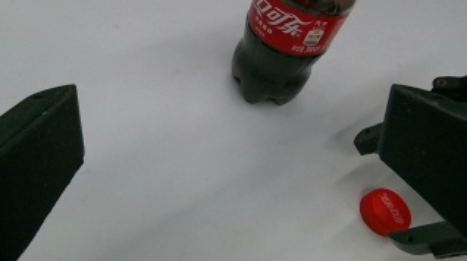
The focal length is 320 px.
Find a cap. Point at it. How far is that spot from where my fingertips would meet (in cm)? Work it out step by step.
Where the fingertips would meet: pixel (238, 112), depth ≈ 11.2 cm
Cap: pixel (384, 208), depth ≈ 20.9 cm
Ahead = object depth − fingertip depth = 20.9 − 11.2 = 9.7 cm
Right of the fingertips ≈ 10.5 cm
Down from the fingertips ≈ 7.0 cm
Distance = √(ahead² + right² + down²) = √(9.7² + 10.5² + 7.0²) = 15.9 cm
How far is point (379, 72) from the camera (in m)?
0.309
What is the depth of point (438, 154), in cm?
7.7
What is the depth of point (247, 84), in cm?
24.6
